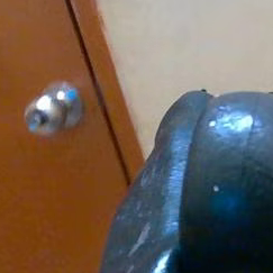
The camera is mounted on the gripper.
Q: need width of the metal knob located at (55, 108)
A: I'd estimate 5.7 centimeters.
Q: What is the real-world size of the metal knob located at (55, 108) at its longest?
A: It measures roughly 7.9 centimeters.
